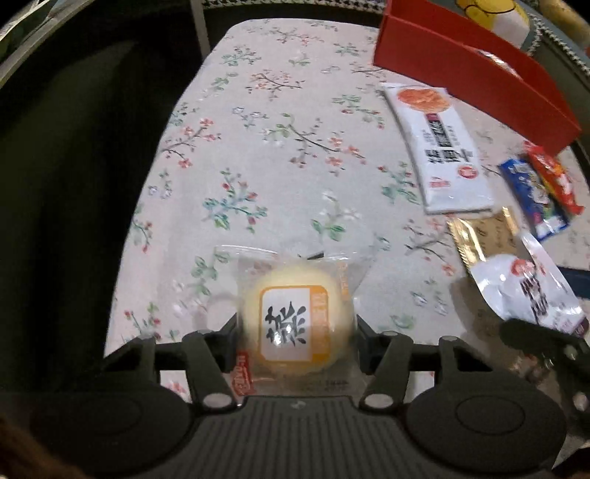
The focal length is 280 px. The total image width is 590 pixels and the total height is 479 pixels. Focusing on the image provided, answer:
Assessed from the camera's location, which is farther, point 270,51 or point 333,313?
point 270,51

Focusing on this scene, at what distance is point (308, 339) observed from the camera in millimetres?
113

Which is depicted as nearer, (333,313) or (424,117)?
(333,313)

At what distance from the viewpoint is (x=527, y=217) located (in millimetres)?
197

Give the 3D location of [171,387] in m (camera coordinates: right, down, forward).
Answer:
(-0.079, 0.082, 0.145)

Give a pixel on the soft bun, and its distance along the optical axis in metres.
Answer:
(295, 324), 0.115 metres

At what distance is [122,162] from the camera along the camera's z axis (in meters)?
0.287

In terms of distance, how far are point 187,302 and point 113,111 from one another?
288 millimetres

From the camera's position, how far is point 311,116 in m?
0.216

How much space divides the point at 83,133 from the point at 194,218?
0.199 m

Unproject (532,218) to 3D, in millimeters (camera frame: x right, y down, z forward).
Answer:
(223, -35, 190)

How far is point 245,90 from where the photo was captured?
227 millimetres

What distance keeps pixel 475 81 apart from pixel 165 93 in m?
0.444

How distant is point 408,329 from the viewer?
165mm

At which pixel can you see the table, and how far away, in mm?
[258,155], 202 mm

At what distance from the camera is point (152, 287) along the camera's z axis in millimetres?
166

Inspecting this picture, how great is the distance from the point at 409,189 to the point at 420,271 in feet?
0.216

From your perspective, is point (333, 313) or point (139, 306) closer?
point (333, 313)

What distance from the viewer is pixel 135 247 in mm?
175
